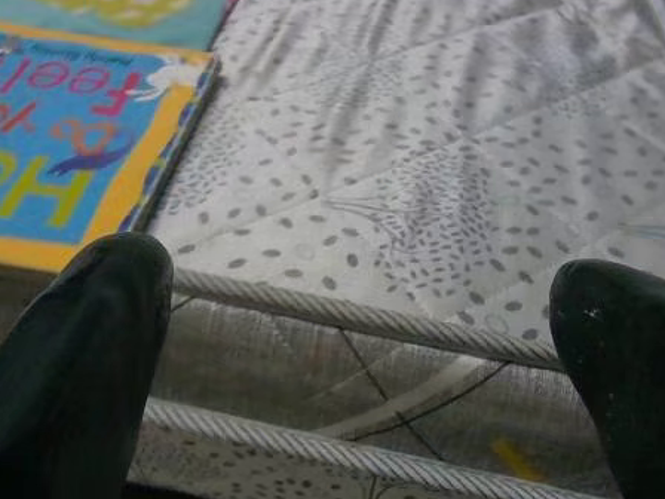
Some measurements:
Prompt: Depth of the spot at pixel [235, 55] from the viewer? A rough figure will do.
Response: Around 0.40 m.

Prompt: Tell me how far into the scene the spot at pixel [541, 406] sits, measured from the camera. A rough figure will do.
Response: Around 0.25 m.

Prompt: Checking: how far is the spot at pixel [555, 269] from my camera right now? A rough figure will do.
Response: Around 0.29 m.

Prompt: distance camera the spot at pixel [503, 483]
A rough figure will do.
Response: Around 0.27 m.

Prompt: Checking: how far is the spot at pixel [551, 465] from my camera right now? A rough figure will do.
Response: Around 0.26 m.

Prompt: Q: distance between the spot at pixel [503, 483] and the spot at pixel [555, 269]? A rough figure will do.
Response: Around 0.10 m.

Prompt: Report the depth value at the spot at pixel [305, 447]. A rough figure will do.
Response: Around 0.29 m.

